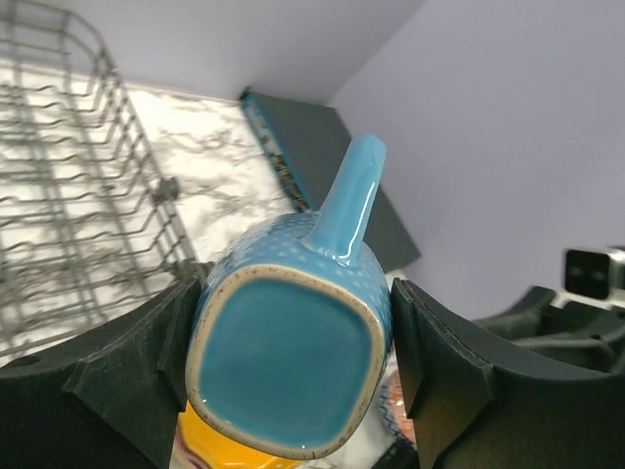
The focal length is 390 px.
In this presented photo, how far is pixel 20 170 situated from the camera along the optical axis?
45.5cm

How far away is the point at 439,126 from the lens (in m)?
0.86

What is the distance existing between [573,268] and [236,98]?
0.70 metres

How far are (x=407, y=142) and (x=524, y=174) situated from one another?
264mm

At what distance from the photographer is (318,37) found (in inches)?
30.53

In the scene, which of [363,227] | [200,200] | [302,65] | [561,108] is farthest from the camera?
[302,65]

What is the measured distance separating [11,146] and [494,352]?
570 mm

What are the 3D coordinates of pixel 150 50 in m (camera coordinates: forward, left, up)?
(0.621, 0.259, 0.293)

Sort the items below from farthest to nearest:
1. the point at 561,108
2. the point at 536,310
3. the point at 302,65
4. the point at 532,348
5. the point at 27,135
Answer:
the point at 302,65
the point at 561,108
the point at 27,135
the point at 536,310
the point at 532,348

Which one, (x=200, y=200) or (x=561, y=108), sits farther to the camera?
(x=561, y=108)

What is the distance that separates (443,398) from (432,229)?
0.85 meters

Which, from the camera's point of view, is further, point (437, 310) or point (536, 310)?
point (536, 310)

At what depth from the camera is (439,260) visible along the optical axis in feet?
2.94

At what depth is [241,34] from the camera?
0.68m

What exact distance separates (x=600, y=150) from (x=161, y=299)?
0.80m

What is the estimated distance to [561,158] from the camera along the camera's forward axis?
71.5 centimetres

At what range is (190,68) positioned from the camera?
0.69 metres

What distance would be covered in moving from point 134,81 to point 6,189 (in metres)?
0.30

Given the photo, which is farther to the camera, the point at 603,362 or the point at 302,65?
the point at 302,65

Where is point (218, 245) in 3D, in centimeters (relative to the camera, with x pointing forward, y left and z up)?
(59.8, 14.5, -1.8)

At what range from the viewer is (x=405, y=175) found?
92.3 cm

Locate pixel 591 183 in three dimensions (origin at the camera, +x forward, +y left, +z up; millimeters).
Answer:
(689, -503, 92)

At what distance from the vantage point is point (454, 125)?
0.83 meters
